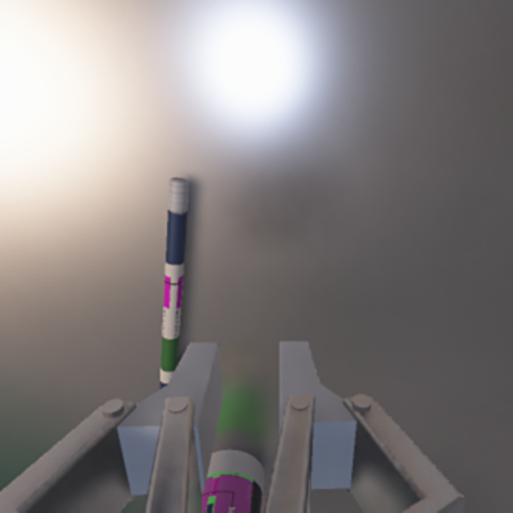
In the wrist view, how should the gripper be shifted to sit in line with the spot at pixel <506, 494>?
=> 161 millimetres right, 167 millimetres down.
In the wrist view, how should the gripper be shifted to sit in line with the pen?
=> 41 millimetres left, 4 millimetres up.
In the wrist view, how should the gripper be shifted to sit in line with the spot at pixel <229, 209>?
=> 14 millimetres left, 34 millimetres up.
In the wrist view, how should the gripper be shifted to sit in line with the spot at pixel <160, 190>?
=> 45 millimetres left, 43 millimetres up.
